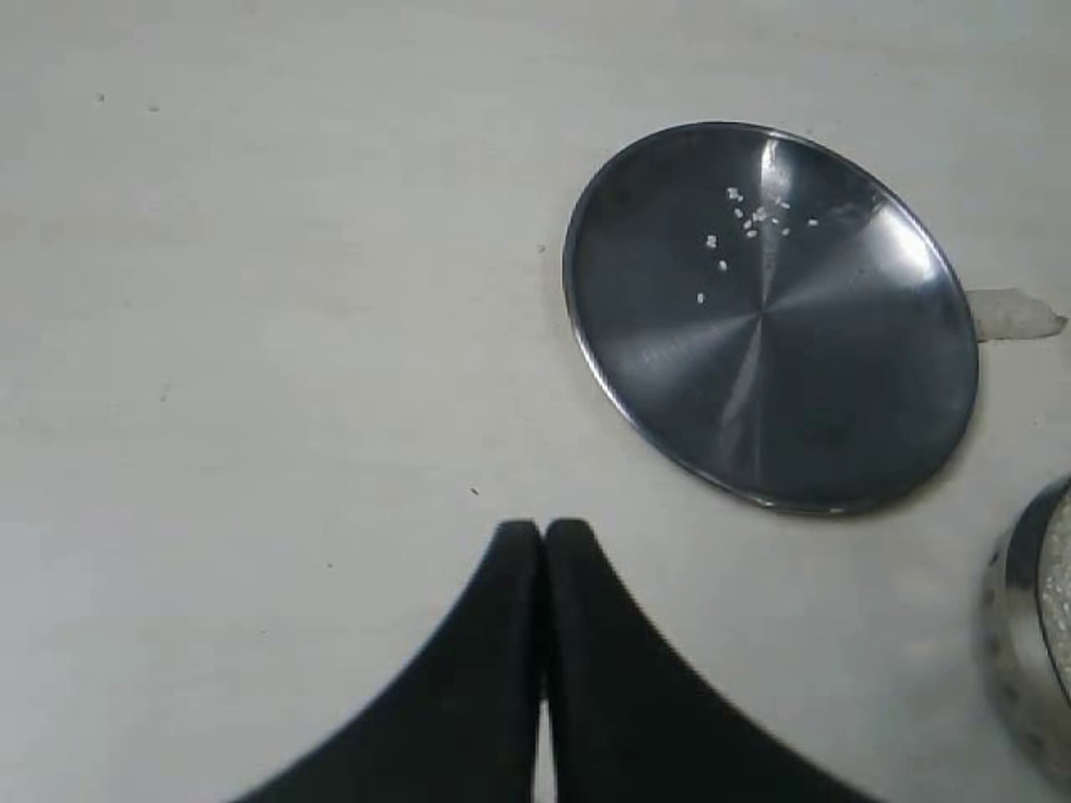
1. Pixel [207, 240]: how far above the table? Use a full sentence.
Measured up from the table, pixel [207, 240] is at 0.0 inches.
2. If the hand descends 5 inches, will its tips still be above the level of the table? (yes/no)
Yes
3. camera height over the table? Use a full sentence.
The lens's height over the table is 12.0 inches.
